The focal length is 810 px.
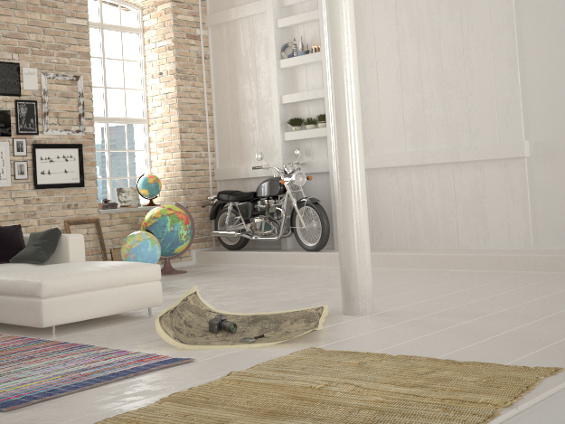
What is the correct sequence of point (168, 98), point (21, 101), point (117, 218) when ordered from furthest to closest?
1. point (168, 98)
2. point (117, 218)
3. point (21, 101)

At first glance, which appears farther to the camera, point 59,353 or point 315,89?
point 315,89

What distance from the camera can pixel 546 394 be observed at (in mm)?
3683

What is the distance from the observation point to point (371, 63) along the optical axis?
9.81 metres

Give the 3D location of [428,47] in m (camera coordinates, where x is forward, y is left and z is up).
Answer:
(9.28, -1.68, 1.90)

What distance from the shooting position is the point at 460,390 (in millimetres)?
3781

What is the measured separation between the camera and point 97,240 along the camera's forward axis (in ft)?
32.8

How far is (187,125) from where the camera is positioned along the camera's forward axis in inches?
441

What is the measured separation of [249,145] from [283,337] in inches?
244

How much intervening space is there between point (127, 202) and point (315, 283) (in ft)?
12.9

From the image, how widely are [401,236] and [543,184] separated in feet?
5.99

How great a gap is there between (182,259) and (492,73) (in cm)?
480

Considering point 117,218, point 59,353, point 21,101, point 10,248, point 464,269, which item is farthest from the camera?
point 117,218

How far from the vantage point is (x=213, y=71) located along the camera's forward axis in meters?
11.6

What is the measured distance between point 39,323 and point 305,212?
5307 millimetres

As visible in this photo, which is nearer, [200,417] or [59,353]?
[200,417]

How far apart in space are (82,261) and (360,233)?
251cm

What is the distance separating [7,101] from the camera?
357 inches

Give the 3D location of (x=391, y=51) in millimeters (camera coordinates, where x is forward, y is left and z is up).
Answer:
(9608, -1304, 1915)

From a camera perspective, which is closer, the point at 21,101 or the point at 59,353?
the point at 59,353

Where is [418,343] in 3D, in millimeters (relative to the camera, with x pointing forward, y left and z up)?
(4933, -806, -779)

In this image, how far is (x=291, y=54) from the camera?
10.5 metres

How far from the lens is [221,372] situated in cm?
440
